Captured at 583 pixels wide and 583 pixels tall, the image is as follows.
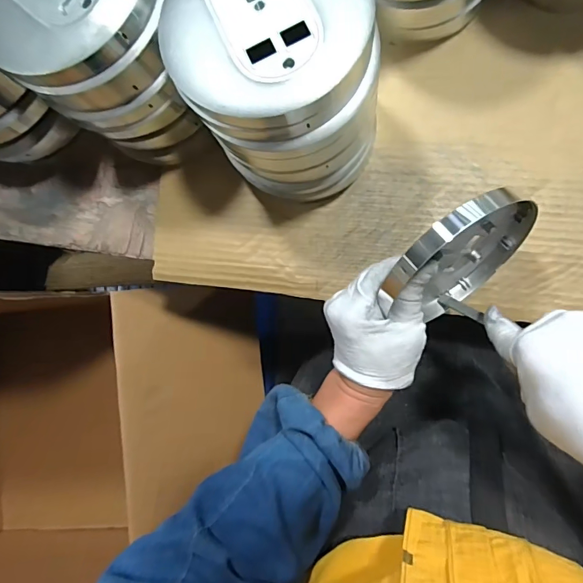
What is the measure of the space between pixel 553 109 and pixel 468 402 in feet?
0.929

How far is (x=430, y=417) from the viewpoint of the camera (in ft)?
1.381

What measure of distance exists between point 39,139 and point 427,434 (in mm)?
451

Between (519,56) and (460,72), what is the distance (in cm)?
5.3

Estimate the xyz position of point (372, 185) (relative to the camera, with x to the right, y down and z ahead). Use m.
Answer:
(0.077, -0.101, 0.380)

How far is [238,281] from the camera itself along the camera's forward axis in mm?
415

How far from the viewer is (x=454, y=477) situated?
0.347 meters

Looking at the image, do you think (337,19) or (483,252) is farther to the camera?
(483,252)

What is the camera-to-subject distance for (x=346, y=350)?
31.3 cm

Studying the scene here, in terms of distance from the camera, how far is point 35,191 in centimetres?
45.6

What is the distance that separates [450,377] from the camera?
41.3cm

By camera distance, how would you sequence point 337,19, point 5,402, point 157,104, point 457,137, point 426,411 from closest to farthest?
point 337,19, point 157,104, point 457,137, point 426,411, point 5,402

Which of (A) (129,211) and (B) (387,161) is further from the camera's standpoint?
(A) (129,211)

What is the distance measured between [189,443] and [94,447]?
578 millimetres

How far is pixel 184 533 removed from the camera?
0.305 m

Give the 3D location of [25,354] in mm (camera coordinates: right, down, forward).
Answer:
(-577, 134, 958)

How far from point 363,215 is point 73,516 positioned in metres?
0.971

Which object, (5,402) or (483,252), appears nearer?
(483,252)

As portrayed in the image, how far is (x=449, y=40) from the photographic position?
36.3 cm

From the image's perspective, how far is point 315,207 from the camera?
0.393 metres

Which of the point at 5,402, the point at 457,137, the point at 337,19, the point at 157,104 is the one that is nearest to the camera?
the point at 337,19

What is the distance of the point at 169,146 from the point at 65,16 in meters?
0.152

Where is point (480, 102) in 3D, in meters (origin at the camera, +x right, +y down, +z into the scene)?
(0.175, -0.175, 0.358)
